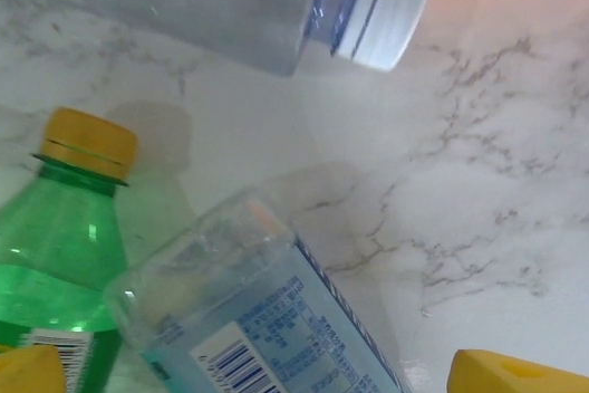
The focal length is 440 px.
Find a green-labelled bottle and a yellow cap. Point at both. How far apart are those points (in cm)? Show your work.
Green-labelled bottle: pixel (22, 280), depth ≈ 12.6 cm
Yellow cap: pixel (79, 139), depth ≈ 14.0 cm
Difference in the image plane ≈ 4.4 cm
Depth difference = 14.0 − 12.6 = 1.4 cm
Distance = √(difference in the image plane² + depth difference²) = √(4.4² + 1.4²) = 4.6 cm
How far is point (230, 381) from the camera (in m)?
0.114
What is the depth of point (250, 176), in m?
0.167
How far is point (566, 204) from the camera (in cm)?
16.0
